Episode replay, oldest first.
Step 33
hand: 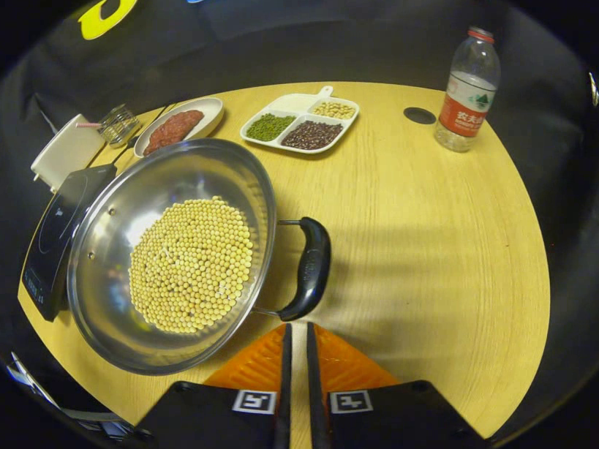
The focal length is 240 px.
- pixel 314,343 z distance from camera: 112mm
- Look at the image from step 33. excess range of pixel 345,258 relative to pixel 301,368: 54mm
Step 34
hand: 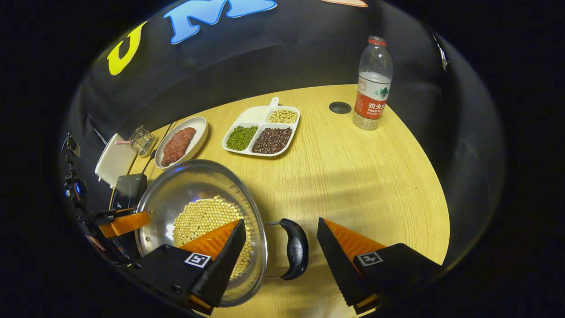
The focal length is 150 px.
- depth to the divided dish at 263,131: 314mm
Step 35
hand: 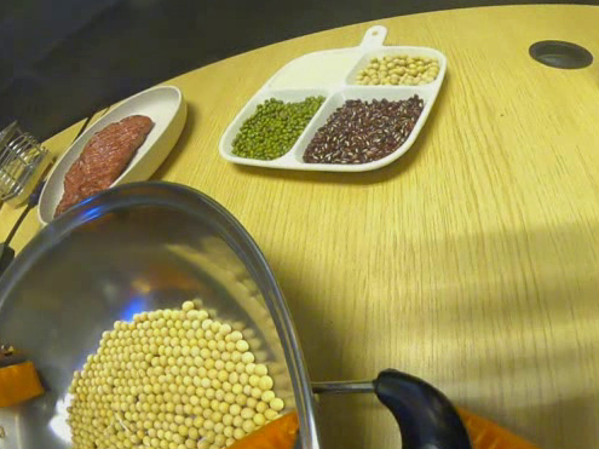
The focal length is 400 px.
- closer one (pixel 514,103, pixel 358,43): pixel 514,103
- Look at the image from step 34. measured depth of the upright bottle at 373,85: 195mm
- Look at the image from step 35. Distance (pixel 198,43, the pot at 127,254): 370mm
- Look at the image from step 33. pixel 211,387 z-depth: 62mm
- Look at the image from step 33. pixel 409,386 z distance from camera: 59mm
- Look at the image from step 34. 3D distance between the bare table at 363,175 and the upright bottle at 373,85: 180mm
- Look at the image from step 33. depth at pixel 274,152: 311mm
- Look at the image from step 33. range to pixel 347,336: 172mm
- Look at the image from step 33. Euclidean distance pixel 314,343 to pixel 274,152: 276mm
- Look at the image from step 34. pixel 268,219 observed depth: 202mm
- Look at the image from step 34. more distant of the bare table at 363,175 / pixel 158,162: pixel 158,162
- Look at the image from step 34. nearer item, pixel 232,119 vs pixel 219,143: pixel 219,143
